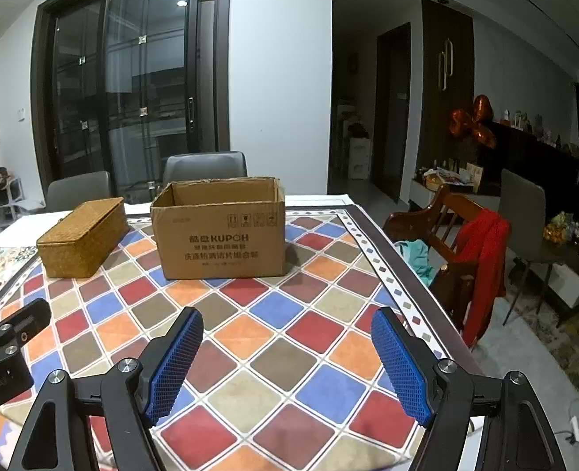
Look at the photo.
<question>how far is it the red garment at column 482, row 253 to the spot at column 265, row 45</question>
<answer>Approx. 1.45m</answer>
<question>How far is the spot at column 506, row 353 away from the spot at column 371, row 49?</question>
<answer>Approx. 3.73m</answer>
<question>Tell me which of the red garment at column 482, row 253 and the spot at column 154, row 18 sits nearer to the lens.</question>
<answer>The red garment at column 482, row 253</answer>
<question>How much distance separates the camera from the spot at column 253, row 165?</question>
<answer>Approx. 1.59m</answer>
